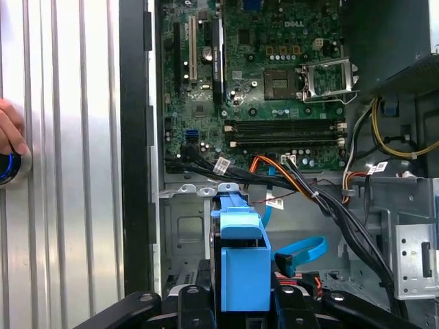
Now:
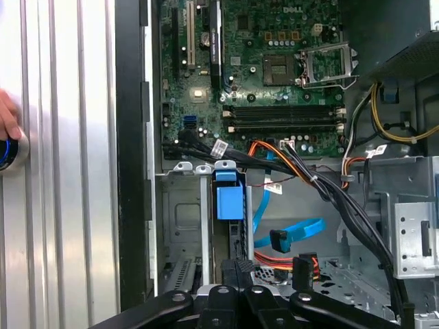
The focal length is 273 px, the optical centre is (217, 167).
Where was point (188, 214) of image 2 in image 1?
[190, 227]
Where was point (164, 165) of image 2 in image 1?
[166, 178]
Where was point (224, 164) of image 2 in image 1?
[228, 186]
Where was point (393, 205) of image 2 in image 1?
[394, 225]
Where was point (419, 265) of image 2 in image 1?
[420, 286]
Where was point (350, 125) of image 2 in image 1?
[351, 139]
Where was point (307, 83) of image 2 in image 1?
[308, 97]
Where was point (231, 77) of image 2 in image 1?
[233, 92]
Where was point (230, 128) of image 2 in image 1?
[232, 143]
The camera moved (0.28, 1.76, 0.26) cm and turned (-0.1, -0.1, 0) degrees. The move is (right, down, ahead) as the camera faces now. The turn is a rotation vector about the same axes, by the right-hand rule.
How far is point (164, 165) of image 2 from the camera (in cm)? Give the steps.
Match in image 1: (166, 178)
Lens distortion: small
With the camera's turn undone = (166, 178) rotated by (0.1, 0.1, 0) degrees = (166, 178)
Shift in y = 178 - 165 = 13 px
Pixels from centre = 178 - 167 = 11 px
Depth = (focal length * move down - pixels from centre * move ahead) / shift = (273 * 1.76 - 11 * 0.26) / 13 = (480.48 - 2.86) / 13 = 477.62 / 13 = 36.7 cm
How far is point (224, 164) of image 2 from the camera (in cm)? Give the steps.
Match in image 1: (228, 186)
Lens distortion: small
With the camera's turn undone = (228, 186) rotated by (0.1, 0.1, 0) degrees = (228, 186)
Shift in y = 186 - 164 = 22 px
Pixels from centre = 186 - 167 = 19 px
Depth = (focal length * move down - pixels from centre * move ahead) / shift = (273 * 1.76 - 19 * 0.26) / 22 = (480.48 - 4.94) / 22 = 475.54 / 22 = 21.6 cm
